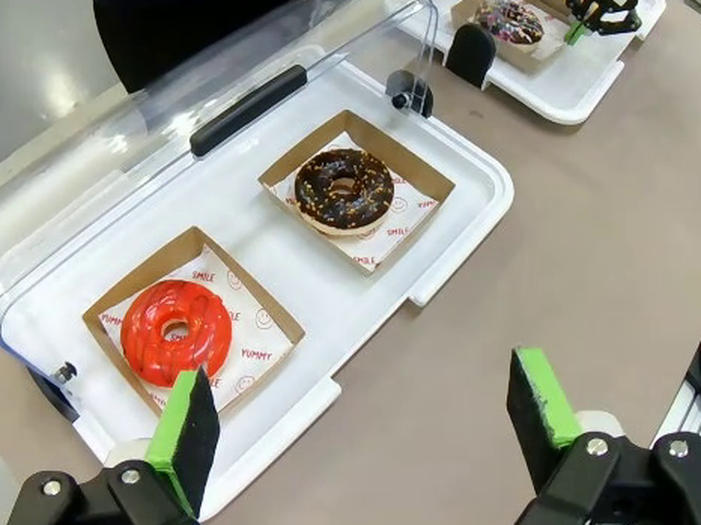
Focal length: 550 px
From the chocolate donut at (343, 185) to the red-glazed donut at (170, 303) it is 19.0 centimeters.
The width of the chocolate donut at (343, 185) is 9.0 centimeters.
